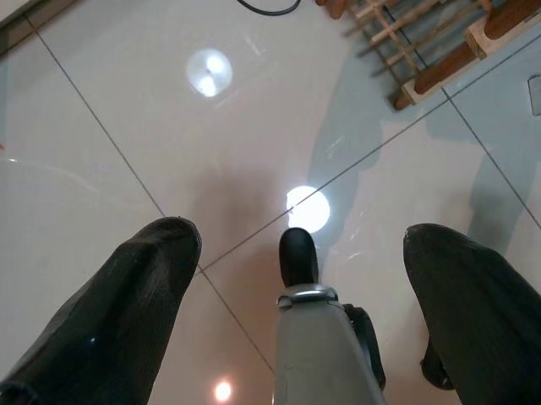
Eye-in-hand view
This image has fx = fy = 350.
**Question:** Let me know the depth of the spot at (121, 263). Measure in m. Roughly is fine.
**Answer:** I'd estimate 0.07 m.

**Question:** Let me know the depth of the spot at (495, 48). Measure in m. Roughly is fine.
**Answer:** I'd estimate 0.38 m.

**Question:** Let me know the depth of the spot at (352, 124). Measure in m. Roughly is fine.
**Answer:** I'd estimate 0.66 m.

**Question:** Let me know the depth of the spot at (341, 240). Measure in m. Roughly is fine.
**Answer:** I'd estimate 0.67 m.

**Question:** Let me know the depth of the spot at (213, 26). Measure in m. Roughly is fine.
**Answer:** I'd estimate 0.65 m.

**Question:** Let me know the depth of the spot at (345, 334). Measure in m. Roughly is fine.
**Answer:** I'd estimate 0.25 m.

